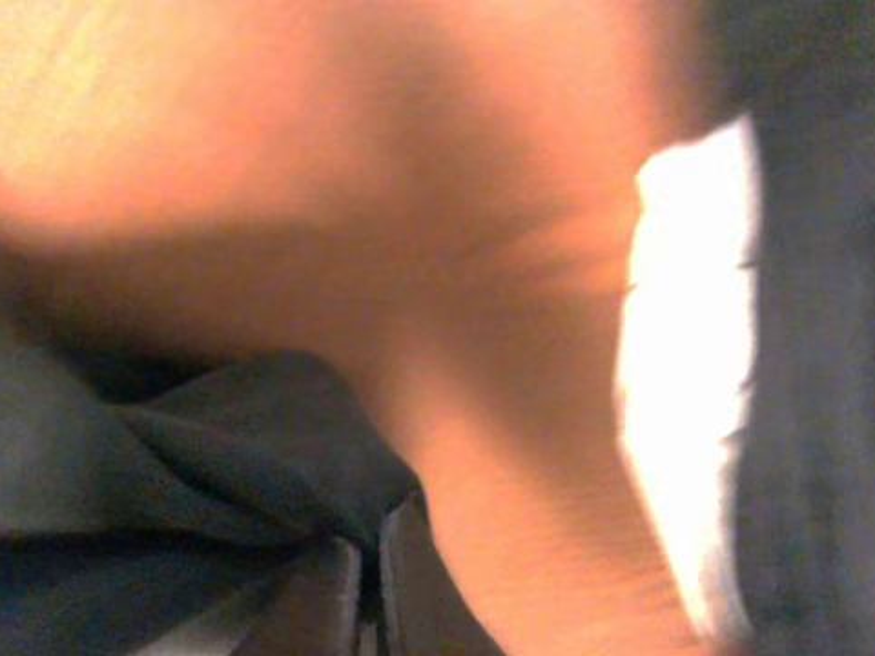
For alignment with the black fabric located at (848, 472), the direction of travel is right.
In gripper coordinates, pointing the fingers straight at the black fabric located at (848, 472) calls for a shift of 0.223 m to the right and 0.106 m down.
